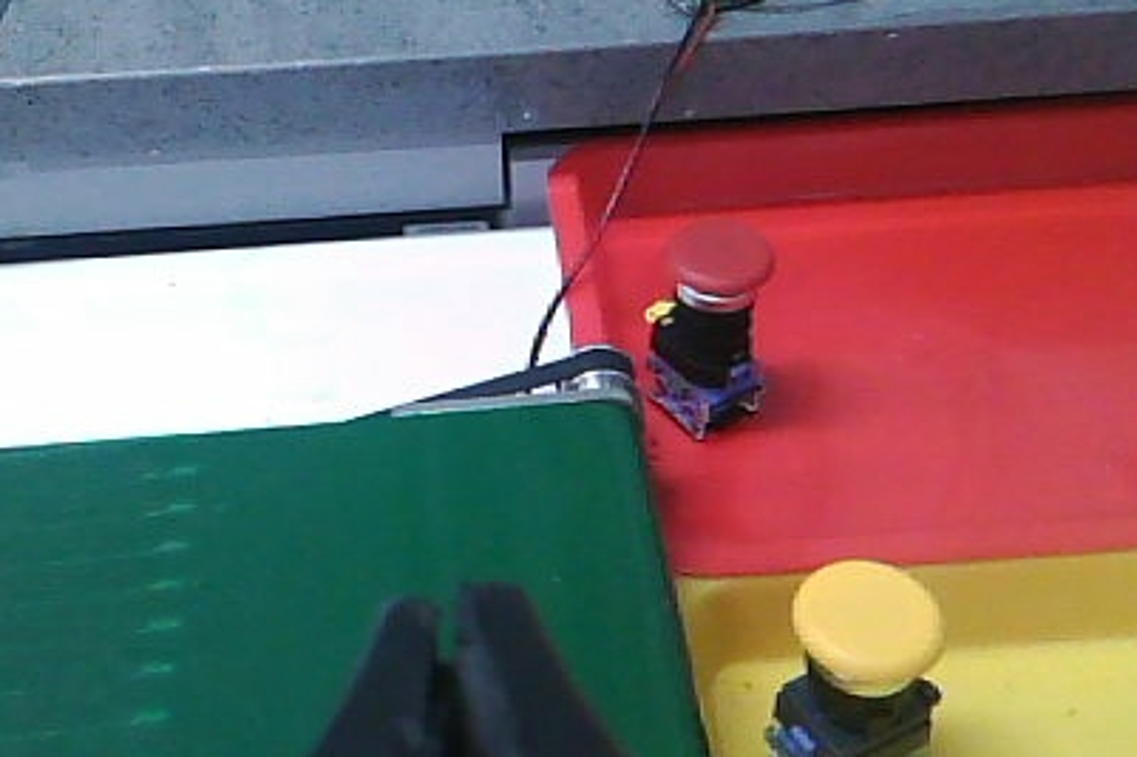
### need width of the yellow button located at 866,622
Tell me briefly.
The yellow button located at 866,622 is approximately 3.6 centimeters in width.

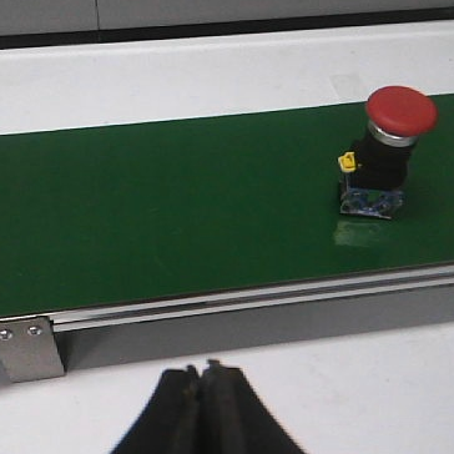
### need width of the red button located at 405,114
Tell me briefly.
The red button located at 405,114 is approximately 3.8 centimeters in width.

